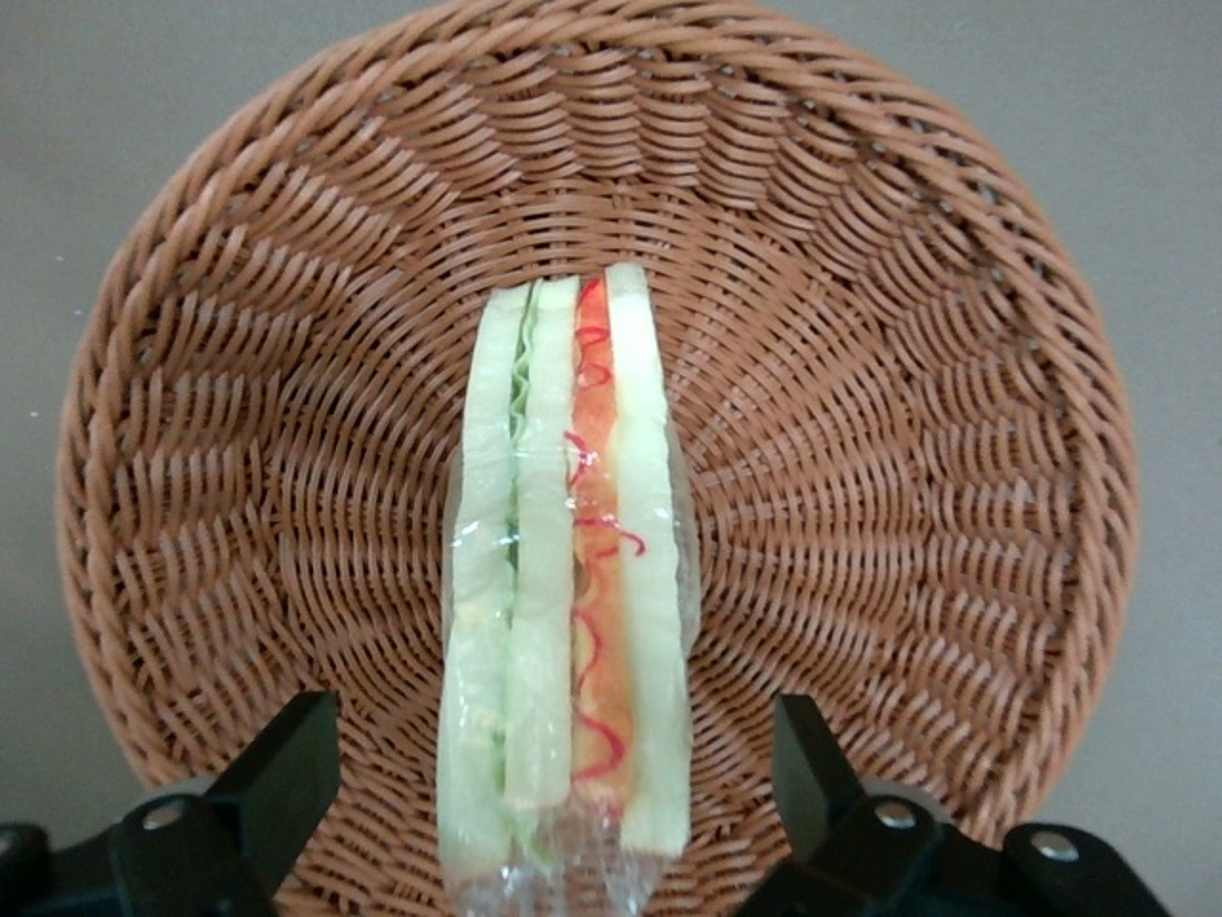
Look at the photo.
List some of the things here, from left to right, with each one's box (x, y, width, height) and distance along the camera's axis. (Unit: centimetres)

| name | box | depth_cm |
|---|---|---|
| brown wicker basket | [57, 0, 1079, 915] | 23.4 |
| wrapped sandwich | [437, 264, 262, 651] | 15.1 |

